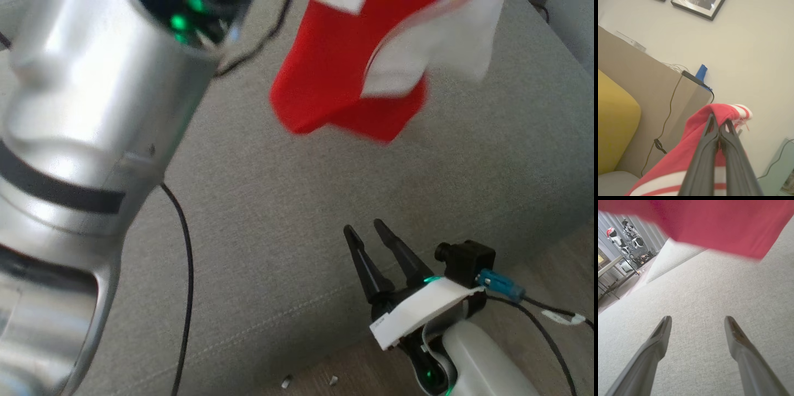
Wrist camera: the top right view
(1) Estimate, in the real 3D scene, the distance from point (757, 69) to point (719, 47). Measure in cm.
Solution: 31.8 cm
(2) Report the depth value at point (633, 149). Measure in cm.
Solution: It's about 74.8 cm away.
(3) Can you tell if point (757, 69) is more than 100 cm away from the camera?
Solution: No.
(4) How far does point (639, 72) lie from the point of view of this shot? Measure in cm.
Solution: It's 82.5 cm away.
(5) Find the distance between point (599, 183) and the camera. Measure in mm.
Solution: The camera is 541 mm from point (599, 183).
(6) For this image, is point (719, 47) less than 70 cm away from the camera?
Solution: No.
